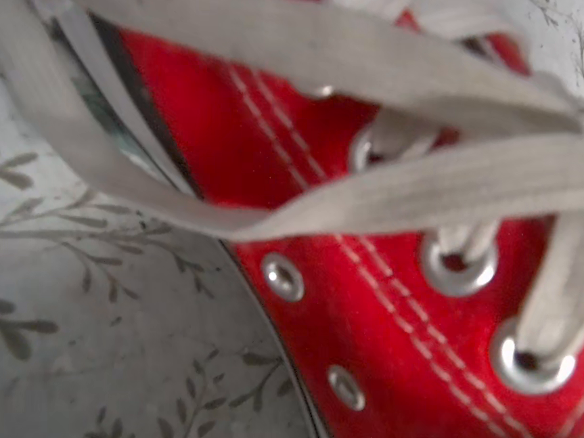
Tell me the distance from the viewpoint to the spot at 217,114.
That's 7.5 centimeters.
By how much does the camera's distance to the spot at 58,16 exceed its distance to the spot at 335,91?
by 2.7 centimeters
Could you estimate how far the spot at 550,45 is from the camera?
18.7 centimeters.
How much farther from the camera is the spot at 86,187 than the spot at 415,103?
My estimate is 3.7 centimeters.
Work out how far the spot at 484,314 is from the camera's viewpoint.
I'd estimate 6.1 centimeters.
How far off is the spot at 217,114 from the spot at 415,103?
3.1 centimeters
